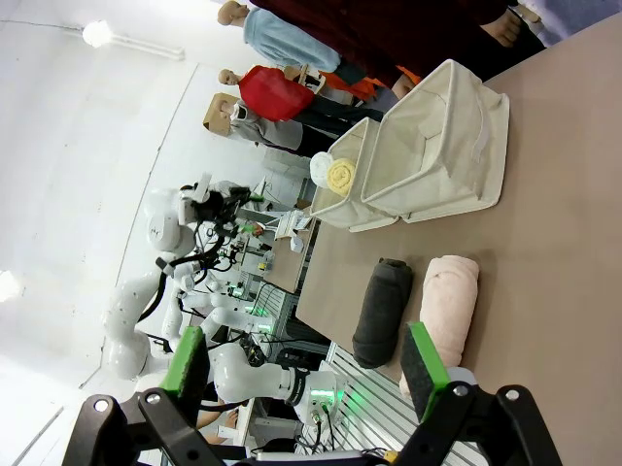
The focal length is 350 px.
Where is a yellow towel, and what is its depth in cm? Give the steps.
Position in the image: (340, 179)
Edges: (334, 191), (346, 159)
Apparent span = sqrt((346 - 334)**2 + (191 - 159)**2) = 34 px
Actual span ~ 7.8 cm
Distance from the camera = focal length * actual span / apparent span = 350 * 7.8 / 34 = 80.3 cm
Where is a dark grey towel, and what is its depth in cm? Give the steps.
Position in the image: (374, 340)
Edges: (367, 367), (396, 260)
Apparent span = sqrt((396 - 367)**2 + (367 - 260)**2) = 111 px
Actual span ~ 20.8 cm
Distance from the camera = focal length * actual span / apparent span = 350 * 20.8 / 111 = 65.6 cm
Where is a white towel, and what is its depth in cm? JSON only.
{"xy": [450, 283], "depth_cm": 46.3}
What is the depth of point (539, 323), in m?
0.362
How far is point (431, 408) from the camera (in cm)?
9.5
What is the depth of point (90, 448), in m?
0.063
